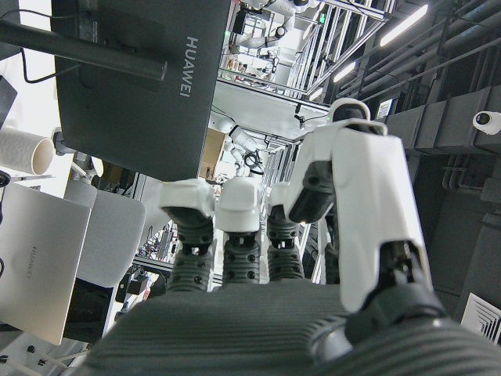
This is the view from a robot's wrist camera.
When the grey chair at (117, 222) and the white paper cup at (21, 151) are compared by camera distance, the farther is the grey chair.
